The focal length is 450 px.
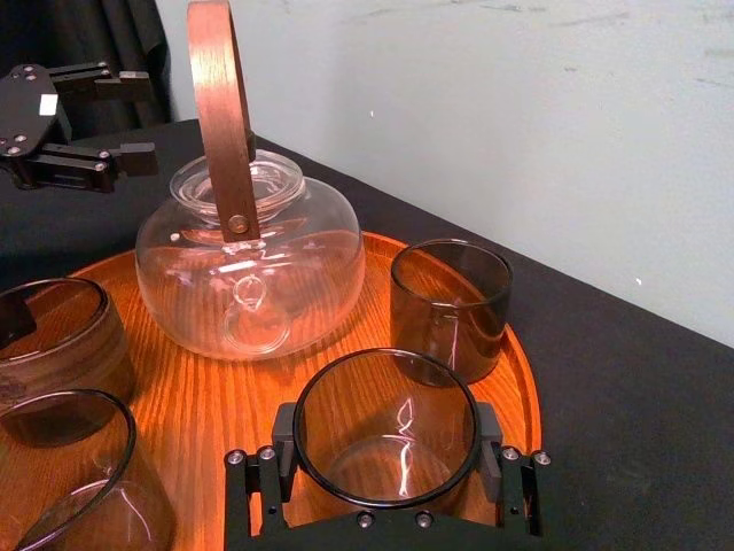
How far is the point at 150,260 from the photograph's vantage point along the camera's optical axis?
0.846ft

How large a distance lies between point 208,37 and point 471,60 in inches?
9.32

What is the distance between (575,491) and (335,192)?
21.9 centimetres

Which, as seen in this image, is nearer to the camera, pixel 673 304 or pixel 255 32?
pixel 673 304

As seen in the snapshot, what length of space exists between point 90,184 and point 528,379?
0.271m

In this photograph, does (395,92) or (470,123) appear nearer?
(470,123)

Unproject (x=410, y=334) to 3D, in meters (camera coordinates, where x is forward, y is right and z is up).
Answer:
(0.249, 0.022, -0.028)

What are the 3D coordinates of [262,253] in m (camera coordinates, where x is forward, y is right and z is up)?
(0.240, -0.057, 0.016)

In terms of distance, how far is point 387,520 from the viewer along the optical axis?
0.122 metres

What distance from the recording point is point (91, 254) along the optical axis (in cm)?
39.4

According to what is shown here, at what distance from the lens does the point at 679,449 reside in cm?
22.2

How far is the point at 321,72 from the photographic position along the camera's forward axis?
51.8cm

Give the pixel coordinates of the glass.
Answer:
[383, 428]

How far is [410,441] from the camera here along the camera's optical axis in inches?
7.84

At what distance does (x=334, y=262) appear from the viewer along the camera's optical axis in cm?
26.7

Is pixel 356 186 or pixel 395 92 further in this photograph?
pixel 356 186

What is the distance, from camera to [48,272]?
370mm

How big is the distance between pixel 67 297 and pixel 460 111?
32.4 cm
